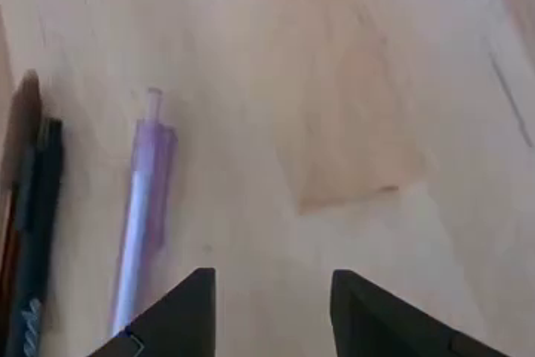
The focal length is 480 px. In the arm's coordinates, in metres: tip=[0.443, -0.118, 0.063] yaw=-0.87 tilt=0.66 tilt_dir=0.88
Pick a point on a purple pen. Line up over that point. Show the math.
Purple pen: at (140, 223)
Going straight down, the gripper lands at: (283, 309)
Gap right in the image ≈ -0.049 m
Gap up in the image ≈ 0.029 m
Image right, in the arm's axes = (cos(yaw), sin(yaw)) = (cos(-0.87), sin(-0.87)) = (0.645, -0.764)
Image up, in the arm's axes = (-sin(yaw), cos(yaw)) = (0.764, 0.645)
Move = gap right × image right + gap up × image up = -0.049 × (0.645, -0.764) + 0.029 × (0.764, 0.645) = (-0.009, 0.056) m
Goal = tip + move = (0.443, -0.118) + (-0.009, 0.056) = (0.434, -0.062) m
Length of the move = √((-0.009)² + 0.056²) = 0.057 m
Already lined up (within 0.02 m)? 0.057 ≥ 0.02, so no
